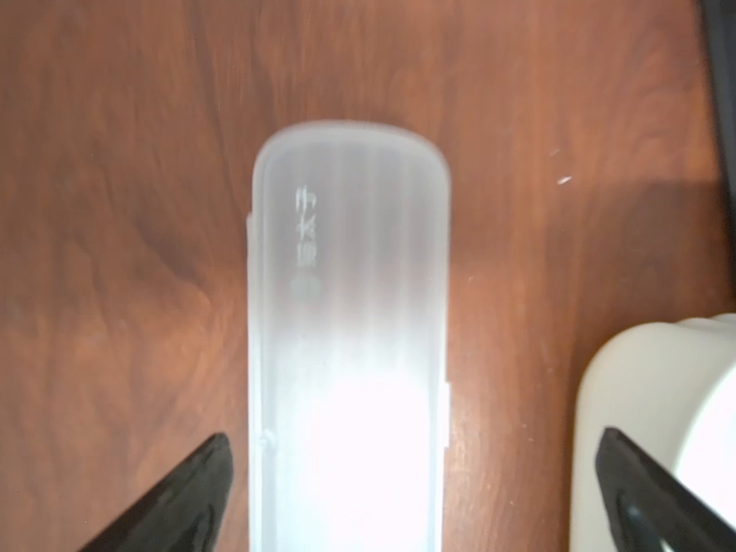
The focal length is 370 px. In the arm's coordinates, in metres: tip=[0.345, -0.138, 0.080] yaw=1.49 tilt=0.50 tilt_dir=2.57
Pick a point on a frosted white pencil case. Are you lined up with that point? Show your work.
Frosted white pencil case: pixel (349, 293)
Where the gripper would land: (379, 352)
Error right in the picture ≈ -0.012 m
Error up in the picture ≈ 0.025 m
Picture right, in the arm's axes = (cos(yaw), sin(yaw)) = (cos(1.49), sin(1.49)) = (0.081, 0.997)
Picture up, in the arm's axes = (-sin(yaw), cos(yaw)) = (-0.997, 0.081)
Move = error right × picture right + error up × picture up = -0.012 × (0.081, 0.997) + 0.025 × (-0.997, 0.081) = (-0.026, -0.010) m
Goal = tip + move = (0.345, -0.138) + (-0.026, -0.010) = (0.319, -0.148) m
Length of the move = √((-0.026)² + (-0.010)²) = 0.028 m
Lined up (within 0.02 m)? 0.028 ≥ 0.02, so no
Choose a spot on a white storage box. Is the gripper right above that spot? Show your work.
White storage box: pixel (642, 360)
Where the gripper would land: (379, 352)
Error right in the picture ≈ 0.106 m
Error up in the picture ≈ -0.001 m
Picture right, in the arm's axes = (cos(yaw), sin(yaw)) = (cos(1.49), sin(1.49)) = (0.081, 0.997)
Picture up, in the arm's axes = (-sin(yaw), cos(yaw)) = (-0.997, 0.081)
Move = error right × picture right + error up × picture up = 0.106 × (0.081, 0.997) + (-0.001) × (-0.997, 0.081) = (0.010, 0.106) m
Goal = tip + move = (0.345, -0.138) + (0.010, 0.106) = (0.355, -0.032) m
Length of the move = √(0.010² + 0.106²) = 0.106 m
Lined up (within 0.02 m)? 0.106 ≥ 0.02, so no
